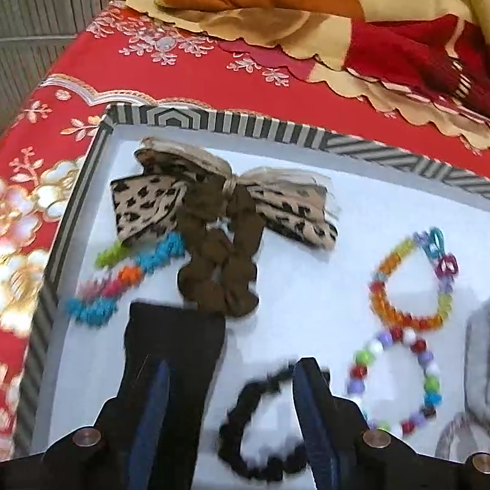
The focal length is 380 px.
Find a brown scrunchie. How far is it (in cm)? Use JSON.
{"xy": [228, 294], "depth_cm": 18.5}
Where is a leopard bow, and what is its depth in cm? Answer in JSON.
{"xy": [289, 198], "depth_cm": 21.5}
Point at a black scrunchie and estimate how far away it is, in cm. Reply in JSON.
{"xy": [231, 432], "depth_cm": 17.8}
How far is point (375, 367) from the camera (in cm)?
20.8
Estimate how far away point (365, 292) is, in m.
0.225
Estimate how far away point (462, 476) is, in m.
0.065
